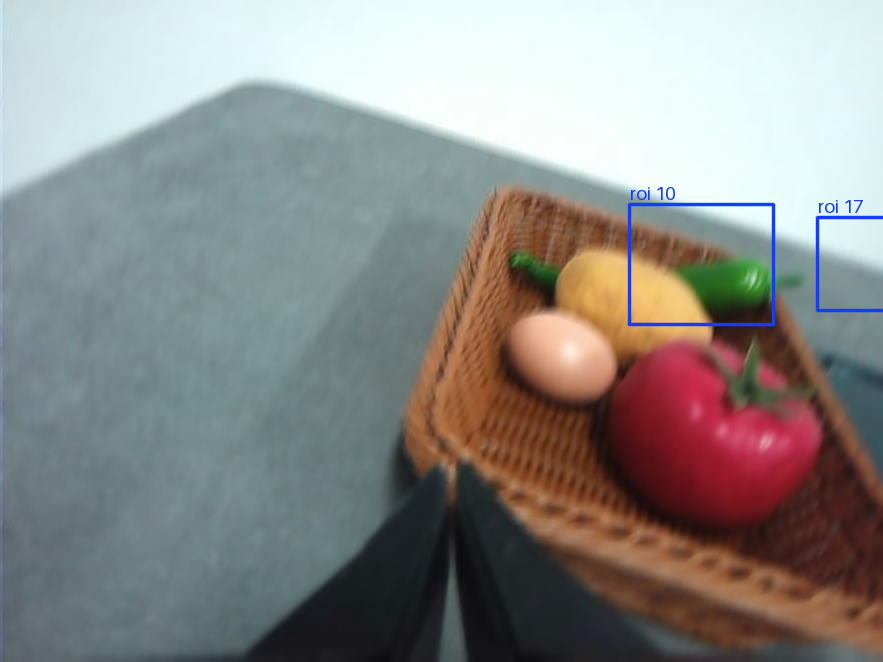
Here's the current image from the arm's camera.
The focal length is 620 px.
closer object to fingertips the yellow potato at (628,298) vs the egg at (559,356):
egg
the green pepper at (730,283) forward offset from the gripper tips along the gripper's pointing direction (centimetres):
26.7
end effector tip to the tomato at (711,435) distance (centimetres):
15.9
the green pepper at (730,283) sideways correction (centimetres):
right 16.9
